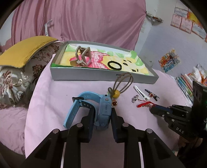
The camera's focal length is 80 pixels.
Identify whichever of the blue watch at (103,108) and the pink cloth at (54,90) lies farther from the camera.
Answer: The pink cloth.
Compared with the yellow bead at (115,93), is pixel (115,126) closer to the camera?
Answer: Yes.
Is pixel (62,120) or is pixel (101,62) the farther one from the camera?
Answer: Pixel (101,62).
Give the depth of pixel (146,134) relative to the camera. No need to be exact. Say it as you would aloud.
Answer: Sixty-two millimetres.
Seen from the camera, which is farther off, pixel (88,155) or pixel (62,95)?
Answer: Pixel (62,95).
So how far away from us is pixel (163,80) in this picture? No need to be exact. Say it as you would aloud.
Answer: Three hundred forty-four millimetres.
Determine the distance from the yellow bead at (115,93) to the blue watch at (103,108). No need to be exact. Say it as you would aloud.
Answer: Fifty-eight millimetres.
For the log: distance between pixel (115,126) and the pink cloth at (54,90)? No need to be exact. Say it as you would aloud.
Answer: One hundred thirty-nine millimetres.
